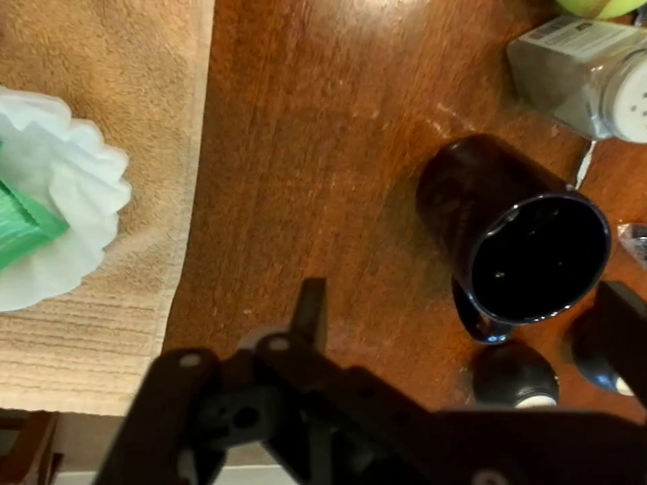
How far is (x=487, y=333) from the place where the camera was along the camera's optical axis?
302mm

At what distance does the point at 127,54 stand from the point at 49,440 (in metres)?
1.147

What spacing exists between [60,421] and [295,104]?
56.43 inches

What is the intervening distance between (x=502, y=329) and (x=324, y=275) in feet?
0.418

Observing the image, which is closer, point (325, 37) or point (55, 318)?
point (325, 37)

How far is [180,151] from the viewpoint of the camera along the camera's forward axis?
0.974 ft

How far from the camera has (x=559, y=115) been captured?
0.261m

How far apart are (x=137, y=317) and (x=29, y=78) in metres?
0.159

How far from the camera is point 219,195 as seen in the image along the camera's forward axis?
0.317 meters

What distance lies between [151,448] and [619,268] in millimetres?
408

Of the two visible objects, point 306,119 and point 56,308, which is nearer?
point 306,119

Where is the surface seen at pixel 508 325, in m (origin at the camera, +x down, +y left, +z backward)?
(0.050, -0.113, -0.293)

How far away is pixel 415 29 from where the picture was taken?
0.282 meters

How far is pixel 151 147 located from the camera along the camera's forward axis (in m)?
0.287

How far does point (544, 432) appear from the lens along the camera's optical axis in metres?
0.086

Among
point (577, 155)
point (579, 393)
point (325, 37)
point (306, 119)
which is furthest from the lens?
point (579, 393)

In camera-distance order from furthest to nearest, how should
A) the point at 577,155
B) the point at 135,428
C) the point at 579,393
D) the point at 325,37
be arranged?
1. the point at 579,393
2. the point at 577,155
3. the point at 325,37
4. the point at 135,428

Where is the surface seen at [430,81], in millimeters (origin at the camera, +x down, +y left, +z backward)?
(-98, -66, -297)

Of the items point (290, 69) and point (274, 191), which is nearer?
point (290, 69)

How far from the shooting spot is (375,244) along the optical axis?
34.8cm

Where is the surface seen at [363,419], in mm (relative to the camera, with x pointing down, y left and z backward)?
(30, -7, -83)

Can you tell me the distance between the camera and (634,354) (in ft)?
0.420

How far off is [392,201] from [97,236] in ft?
0.586
